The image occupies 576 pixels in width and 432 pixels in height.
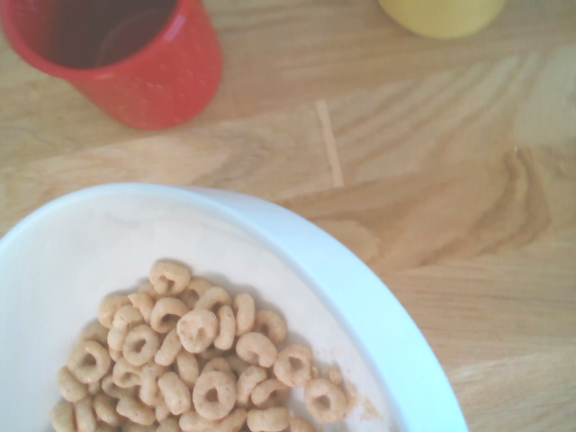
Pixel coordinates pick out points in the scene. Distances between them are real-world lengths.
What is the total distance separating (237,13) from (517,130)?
0.546 feet

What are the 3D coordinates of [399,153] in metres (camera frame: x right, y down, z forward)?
(0.058, -0.031, 0.287)

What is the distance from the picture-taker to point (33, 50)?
24.1 centimetres

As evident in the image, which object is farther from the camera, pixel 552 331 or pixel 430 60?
pixel 430 60

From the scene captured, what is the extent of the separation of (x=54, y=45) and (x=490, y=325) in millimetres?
252

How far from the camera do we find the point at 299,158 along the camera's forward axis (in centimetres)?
29.3

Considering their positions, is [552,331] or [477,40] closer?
[552,331]

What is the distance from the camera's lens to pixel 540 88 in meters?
0.29

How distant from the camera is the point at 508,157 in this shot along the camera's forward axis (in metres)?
0.28

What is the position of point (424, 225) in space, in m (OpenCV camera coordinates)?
(0.069, 0.007, 0.279)

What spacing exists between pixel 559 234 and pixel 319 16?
17.1 cm

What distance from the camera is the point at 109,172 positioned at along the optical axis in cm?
30.3

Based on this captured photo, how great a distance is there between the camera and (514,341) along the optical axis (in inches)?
10.38

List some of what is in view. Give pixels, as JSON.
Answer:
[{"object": "cereal", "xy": [194, 360]}]

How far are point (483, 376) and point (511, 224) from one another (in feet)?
0.25

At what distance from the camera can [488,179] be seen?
0.28m

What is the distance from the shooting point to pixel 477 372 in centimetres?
26.3

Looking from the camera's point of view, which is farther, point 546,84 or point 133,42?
point 133,42
